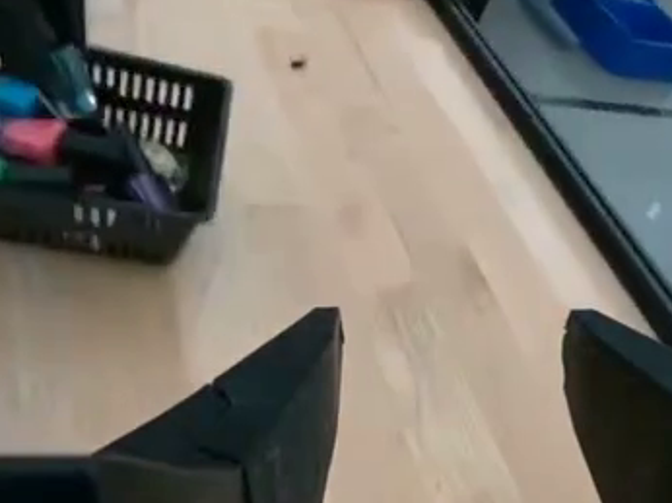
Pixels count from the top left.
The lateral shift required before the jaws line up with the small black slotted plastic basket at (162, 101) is 0.136 m to the left.
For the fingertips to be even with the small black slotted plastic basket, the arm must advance 0.252 m.
